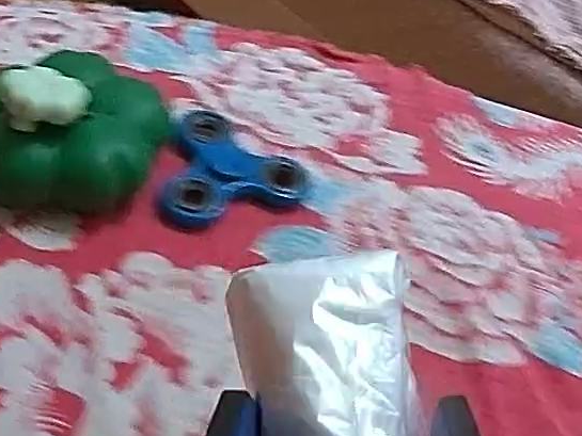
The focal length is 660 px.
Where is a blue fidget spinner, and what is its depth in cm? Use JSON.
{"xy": [221, 171], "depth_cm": 28.8}
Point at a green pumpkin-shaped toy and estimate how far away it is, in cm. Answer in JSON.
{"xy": [67, 132], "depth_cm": 24.7}
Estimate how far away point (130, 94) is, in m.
0.280
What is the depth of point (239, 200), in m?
0.294
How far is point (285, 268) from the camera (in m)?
0.129
